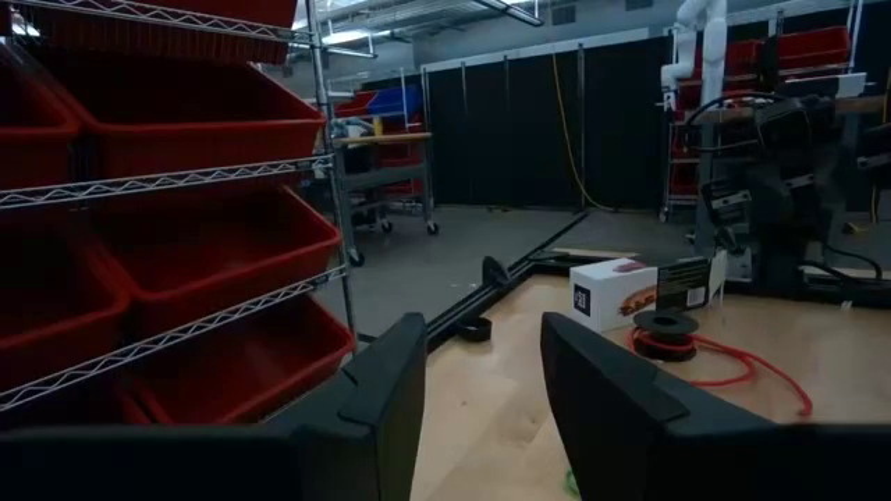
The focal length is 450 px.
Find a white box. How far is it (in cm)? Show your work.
Position in the image: (614, 287)
Opposite edges: (572, 295), (656, 295)
Apparent span = 656 − 572 = 84 px
True span ≈ 10.6 cm
Depth = focal length × true span / apparent span = 450 × 10.6 / 84 = 56.8 cm
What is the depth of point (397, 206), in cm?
527.9
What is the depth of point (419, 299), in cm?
265.2
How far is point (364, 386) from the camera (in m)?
0.069
